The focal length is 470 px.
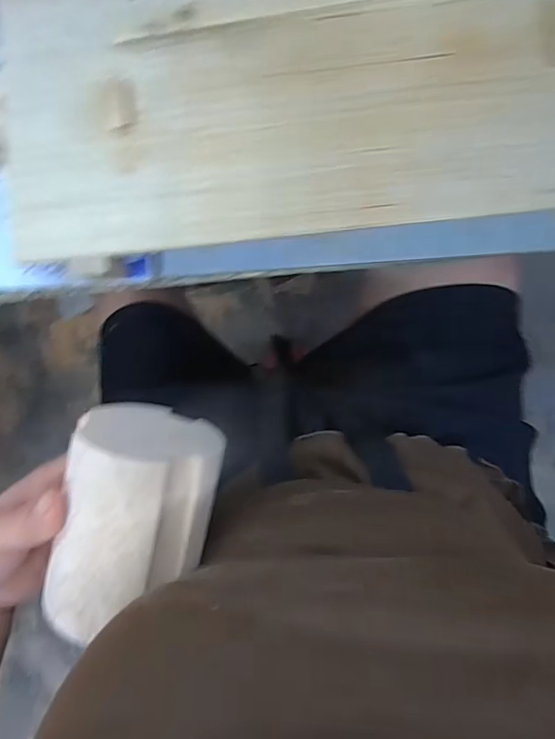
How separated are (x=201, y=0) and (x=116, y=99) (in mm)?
86

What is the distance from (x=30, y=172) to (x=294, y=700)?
330 millimetres

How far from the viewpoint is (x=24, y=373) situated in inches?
41.73

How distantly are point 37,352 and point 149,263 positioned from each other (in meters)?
0.856

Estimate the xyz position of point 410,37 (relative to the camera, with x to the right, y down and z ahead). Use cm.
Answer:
(8.4, -21.2, 28.8)

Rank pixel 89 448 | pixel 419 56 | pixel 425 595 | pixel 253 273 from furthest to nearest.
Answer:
1. pixel 253 273
2. pixel 419 56
3. pixel 89 448
4. pixel 425 595

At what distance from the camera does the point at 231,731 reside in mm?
149

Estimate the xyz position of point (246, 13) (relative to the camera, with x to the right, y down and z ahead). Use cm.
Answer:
(-2.0, -23.4, 29.1)

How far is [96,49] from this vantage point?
29.7 centimetres

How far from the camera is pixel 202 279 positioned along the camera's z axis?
1.257ft

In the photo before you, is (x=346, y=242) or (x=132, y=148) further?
(x=346, y=242)

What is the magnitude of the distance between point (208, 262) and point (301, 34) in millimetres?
161

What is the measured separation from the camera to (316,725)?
0.153 meters

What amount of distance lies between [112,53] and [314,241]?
18.5 centimetres

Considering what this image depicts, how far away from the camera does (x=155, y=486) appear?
8.80 inches

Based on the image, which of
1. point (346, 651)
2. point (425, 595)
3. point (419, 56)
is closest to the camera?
point (346, 651)

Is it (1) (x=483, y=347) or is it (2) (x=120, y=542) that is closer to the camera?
(2) (x=120, y=542)

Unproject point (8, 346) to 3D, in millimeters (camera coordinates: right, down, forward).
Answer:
(-646, -59, 1097)

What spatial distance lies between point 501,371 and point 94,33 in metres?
0.416

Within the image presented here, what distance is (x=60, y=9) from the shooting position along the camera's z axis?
298 millimetres

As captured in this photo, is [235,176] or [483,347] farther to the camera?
[483,347]

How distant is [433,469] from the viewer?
35.2cm

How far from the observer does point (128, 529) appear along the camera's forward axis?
22.5 cm
